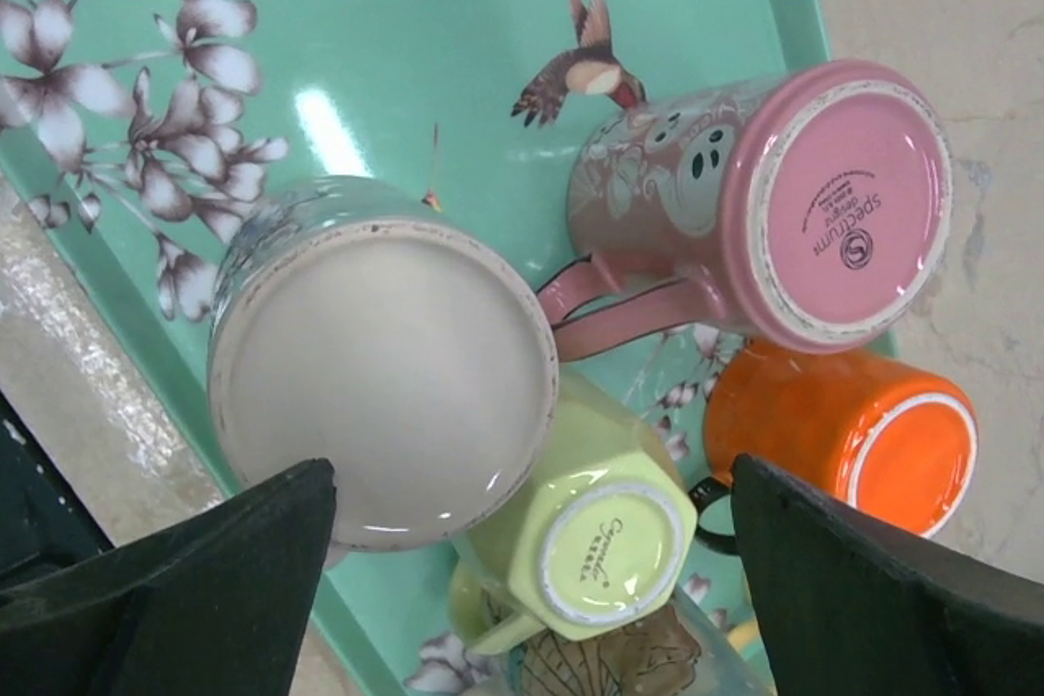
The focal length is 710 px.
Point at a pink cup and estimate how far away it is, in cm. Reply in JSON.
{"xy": [760, 203], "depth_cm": 19.5}
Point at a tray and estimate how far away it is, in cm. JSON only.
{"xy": [159, 93], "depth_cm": 23.8}
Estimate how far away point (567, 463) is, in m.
0.208
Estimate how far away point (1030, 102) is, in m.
0.377
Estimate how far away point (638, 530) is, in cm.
21.5
